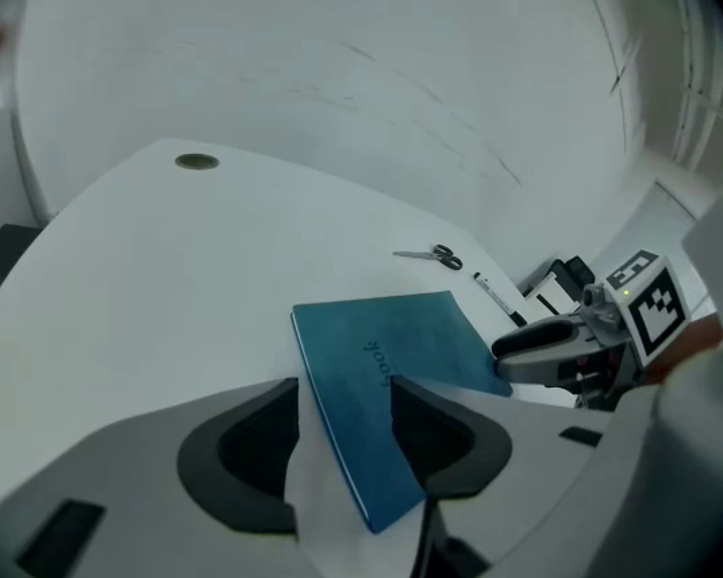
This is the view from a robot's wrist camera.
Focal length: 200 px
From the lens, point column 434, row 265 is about 13.2in away.
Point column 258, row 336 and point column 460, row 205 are 38.1in apart.
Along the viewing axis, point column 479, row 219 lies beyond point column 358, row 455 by 32.8in.
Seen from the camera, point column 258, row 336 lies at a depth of 5.0in.
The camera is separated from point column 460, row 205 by 33.0in.
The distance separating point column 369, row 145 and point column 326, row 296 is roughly 23.1in.
